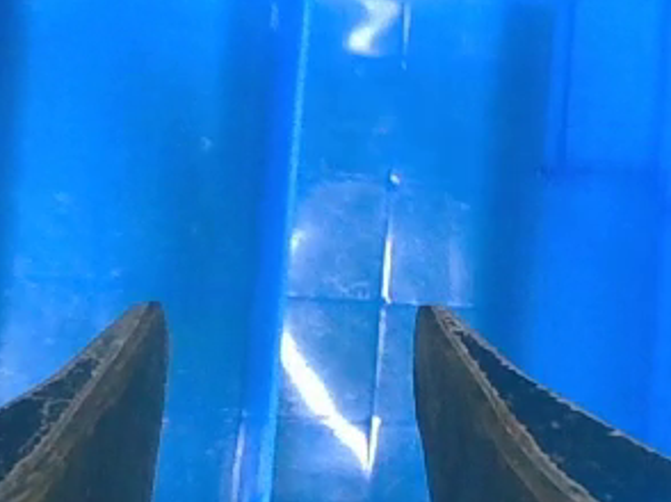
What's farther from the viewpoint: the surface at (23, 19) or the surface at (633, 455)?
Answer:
surface at (23, 19)
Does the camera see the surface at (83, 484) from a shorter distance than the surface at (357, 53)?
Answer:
yep
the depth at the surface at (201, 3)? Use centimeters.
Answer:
23.9
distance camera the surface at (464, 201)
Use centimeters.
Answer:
25.8
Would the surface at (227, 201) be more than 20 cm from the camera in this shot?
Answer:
yep
